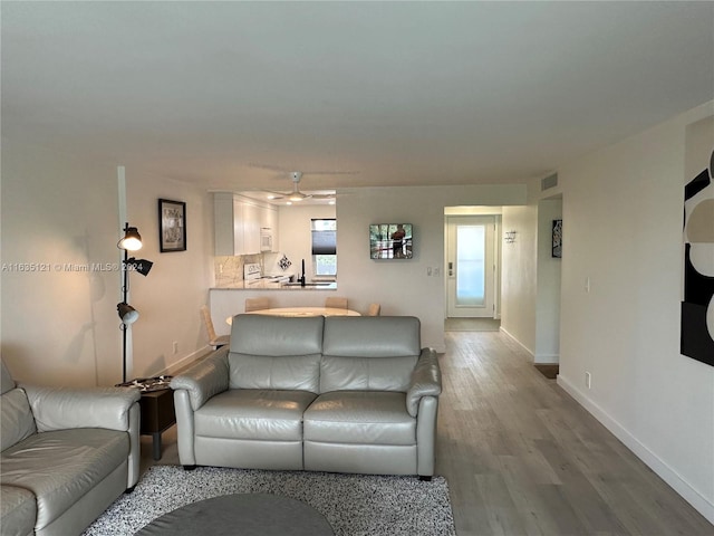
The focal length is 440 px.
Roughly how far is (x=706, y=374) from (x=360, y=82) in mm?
2575

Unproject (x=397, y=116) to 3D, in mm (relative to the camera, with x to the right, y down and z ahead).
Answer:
(256, -950, 2762)

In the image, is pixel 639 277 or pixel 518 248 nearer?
pixel 639 277

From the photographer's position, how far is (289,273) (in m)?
8.84

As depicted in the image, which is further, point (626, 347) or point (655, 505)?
point (626, 347)

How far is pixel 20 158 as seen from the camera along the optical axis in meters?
3.33

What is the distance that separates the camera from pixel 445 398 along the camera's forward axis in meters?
4.47

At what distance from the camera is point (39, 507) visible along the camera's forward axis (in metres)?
2.04

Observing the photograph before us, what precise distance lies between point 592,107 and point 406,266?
12.9ft

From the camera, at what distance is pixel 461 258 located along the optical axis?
9.18 metres

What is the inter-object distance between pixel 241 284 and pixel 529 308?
172 inches

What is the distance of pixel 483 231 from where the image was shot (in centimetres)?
909

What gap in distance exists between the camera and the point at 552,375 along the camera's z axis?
17.1ft

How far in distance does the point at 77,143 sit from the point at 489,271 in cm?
766

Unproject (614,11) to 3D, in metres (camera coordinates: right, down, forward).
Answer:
(0.91, -0.90, 1.55)

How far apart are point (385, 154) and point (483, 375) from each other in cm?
292

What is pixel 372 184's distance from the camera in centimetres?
609

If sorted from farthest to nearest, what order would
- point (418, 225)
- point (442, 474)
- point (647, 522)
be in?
point (418, 225) → point (442, 474) → point (647, 522)

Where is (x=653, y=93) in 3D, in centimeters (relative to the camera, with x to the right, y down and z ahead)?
(161, -95, 240)

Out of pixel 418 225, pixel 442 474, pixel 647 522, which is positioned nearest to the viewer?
pixel 647 522

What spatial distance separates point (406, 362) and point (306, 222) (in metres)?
5.73

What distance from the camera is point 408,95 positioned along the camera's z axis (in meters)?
2.38
